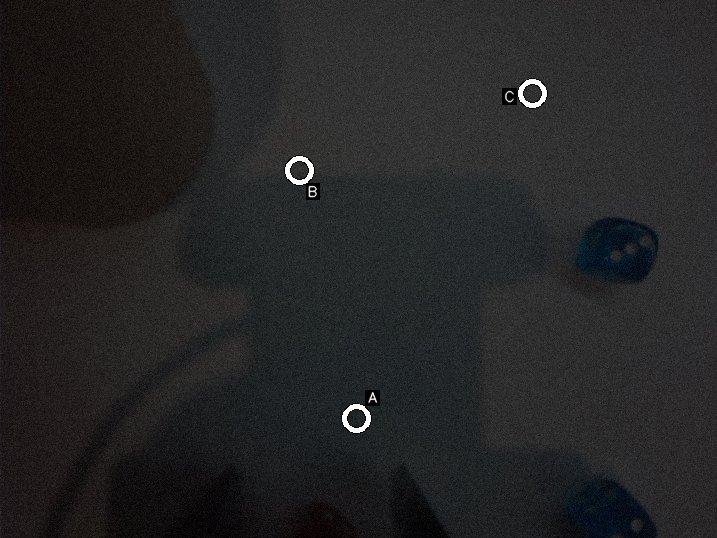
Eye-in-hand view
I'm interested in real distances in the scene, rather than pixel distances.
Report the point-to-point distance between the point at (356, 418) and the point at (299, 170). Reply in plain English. That's roughly 60 mm.
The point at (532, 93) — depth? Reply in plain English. The point at (532, 93) sits about 124 mm away.
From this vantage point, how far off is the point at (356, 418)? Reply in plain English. The point at (356, 418) sits about 117 mm away.
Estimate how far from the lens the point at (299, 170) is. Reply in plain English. The depth is 123 mm.
